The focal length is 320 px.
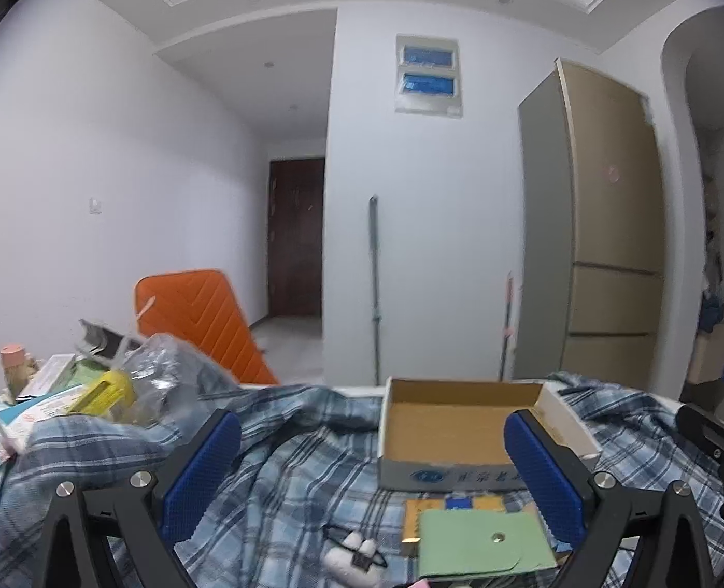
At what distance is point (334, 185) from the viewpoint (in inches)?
55.76

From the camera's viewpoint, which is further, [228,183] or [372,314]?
[228,183]

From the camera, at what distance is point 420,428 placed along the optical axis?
0.373 m

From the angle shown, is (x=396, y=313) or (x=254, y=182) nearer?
(x=396, y=313)

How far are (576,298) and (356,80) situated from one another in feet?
4.541

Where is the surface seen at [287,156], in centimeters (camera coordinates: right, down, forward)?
(-99.4, -185.0, 391.9)

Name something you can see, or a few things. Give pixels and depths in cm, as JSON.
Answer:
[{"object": "small white plush toy", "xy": [354, 561], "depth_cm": 15.0}, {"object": "green pouch", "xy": [482, 543], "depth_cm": 15.7}, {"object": "blue plaid cloth", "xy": [289, 461], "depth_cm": 29.5}, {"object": "empty cardboard box", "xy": [451, 428], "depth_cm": 37.1}]

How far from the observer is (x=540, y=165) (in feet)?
3.740

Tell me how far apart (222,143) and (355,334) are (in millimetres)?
2465

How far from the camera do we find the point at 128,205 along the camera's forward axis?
1528mm

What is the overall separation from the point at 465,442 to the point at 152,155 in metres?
2.348

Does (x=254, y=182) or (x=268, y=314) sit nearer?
(x=254, y=182)

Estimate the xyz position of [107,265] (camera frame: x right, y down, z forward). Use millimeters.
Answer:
(-1461, -198, 1394)

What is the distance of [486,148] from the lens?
4.404 ft

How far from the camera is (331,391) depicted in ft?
1.246

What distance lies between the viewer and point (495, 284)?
1.428 meters

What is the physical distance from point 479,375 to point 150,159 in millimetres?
2438

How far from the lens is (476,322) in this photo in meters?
1.458
